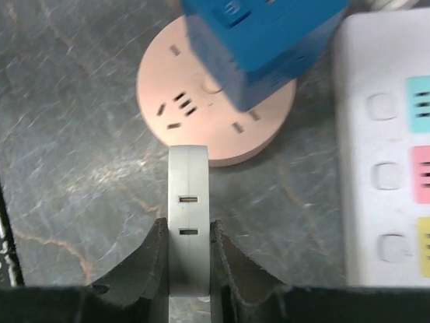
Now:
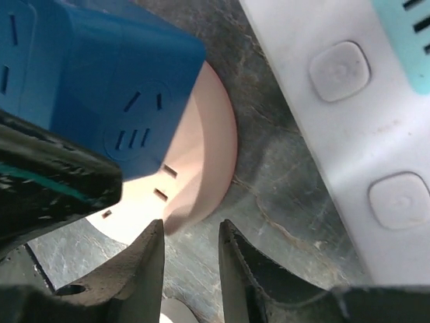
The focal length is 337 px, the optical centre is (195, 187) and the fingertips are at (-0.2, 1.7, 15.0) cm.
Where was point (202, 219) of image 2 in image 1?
[228, 167]
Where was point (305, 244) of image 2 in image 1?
[299, 203]
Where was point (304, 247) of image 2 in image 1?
[298, 205]
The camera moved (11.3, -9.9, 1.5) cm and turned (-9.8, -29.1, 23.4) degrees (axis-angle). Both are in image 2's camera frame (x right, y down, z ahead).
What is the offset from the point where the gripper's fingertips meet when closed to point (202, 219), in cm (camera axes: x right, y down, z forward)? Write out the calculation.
Match in image 1: (228, 167)
Lens distortion: small
Without the rotation = (228, 167) rotated by (9.8, 29.1, -23.4) degrees = (399, 43)
Disparity in x = 399 - 202 = 197 px
Pixels from centre = 399 - 195 = 204 px
Depth = (focal length * move right - pixels from centre * move ahead) / disparity = (337 * 11.3 - 204 * 1.5) / 197 = (3808.1 - 306) / 197 = 3502.1 / 197 = 17.8 cm
Right of the camera = (x - centre x) * depth / focal length = (202 - 195) * 17.8 / 337 = 0.4 cm
Down from the camera = (y - centre y) * depth / focal length = (219 - 187) * 17.8 / 337 = 1.7 cm
Offset = (right, down, depth) - fingertips = (0.4, 1.7, 17.8) - (-0.2, 1.7, 15.0) = (0.6, 0.0, 2.8) cm
Between the fingers? no
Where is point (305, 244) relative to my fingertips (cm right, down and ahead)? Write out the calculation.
Match in image 1: (299, 203)
Lens distortion: small
Without the rotation = (299, 203) rotated by (9.8, 29.1, -23.4) degrees = (529, 35)
Disparity in x = 529 - 305 = 224 px
Pixels from centre = 529 - 195 = 334 px
Depth = (focal length * move right - pixels from centre * move ahead) / disparity = (337 * 11.3 - 334 * 1.5) / 224 = (3808.1 - 501) / 224 = 3307.1 / 224 = 14.8 cm
Right of the camera = (x - centre x) * depth / focal length = (305 - 195) * 14.8 / 337 = 4.8 cm
Down from the camera = (y - centre y) * depth / focal length = (244 - 187) * 14.8 / 337 = 2.5 cm
Offset = (right, down, depth) - fingertips = (4.8, 2.5, 14.8) - (-0.2, 1.7, 15.0) = (5.0, 0.8, -0.2) cm
Between the fingers? no
